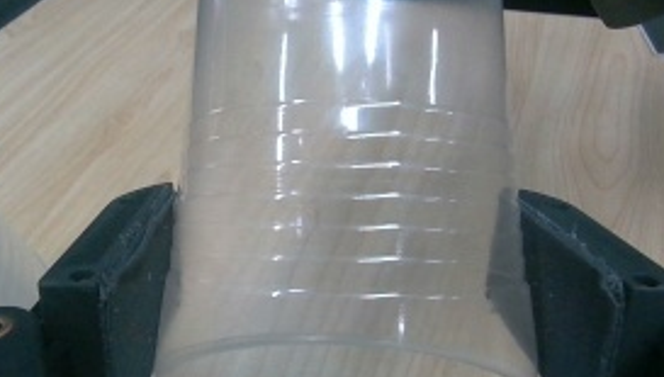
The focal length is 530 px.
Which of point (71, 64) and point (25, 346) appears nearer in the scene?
point (25, 346)

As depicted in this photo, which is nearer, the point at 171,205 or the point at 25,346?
the point at 25,346

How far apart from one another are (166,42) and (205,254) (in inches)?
14.12

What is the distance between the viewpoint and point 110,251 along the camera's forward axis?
75 mm

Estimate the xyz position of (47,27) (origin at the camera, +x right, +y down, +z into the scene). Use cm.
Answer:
(-24.4, -13.8, 43.7)

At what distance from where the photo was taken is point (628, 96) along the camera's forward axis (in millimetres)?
322

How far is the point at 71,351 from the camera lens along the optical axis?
6.8cm

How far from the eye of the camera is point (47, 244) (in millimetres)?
267

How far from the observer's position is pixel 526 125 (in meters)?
0.309

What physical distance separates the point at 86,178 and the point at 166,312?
0.801 ft

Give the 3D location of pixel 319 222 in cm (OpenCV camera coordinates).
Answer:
(-0.2, 0.5, 8.0)

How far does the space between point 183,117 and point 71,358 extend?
0.924 feet

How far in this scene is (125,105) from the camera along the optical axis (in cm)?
35.0

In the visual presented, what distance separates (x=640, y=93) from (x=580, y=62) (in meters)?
0.042

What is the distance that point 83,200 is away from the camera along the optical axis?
0.943ft

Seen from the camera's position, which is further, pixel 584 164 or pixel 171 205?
pixel 584 164

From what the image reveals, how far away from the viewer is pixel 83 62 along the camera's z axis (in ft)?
1.288
